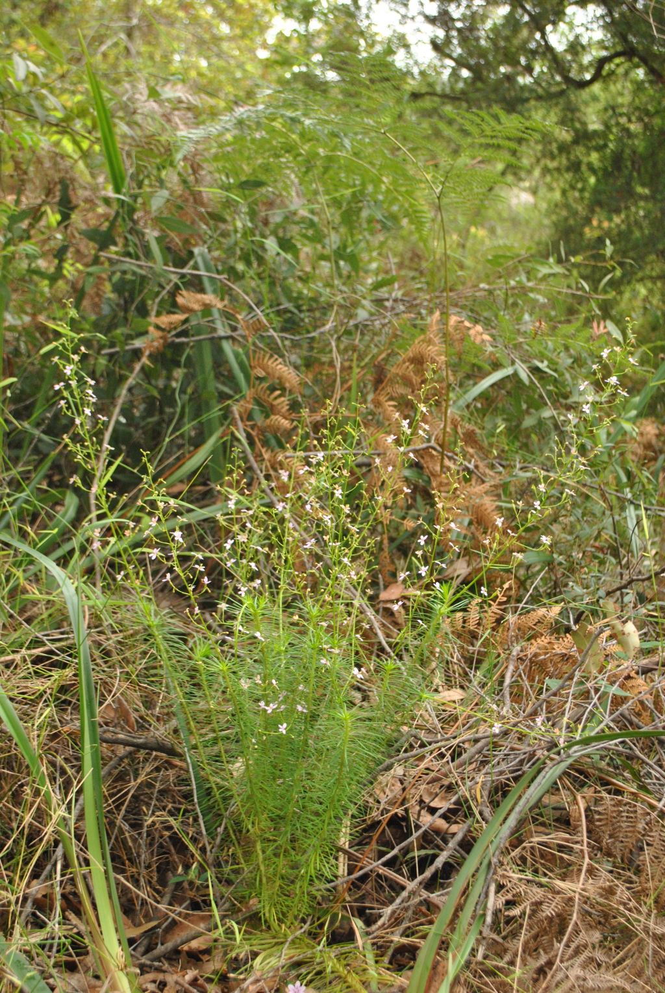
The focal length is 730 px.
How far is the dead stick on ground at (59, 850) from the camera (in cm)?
134.8
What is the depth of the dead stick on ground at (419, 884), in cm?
129.9
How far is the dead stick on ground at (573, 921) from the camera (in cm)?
121.3
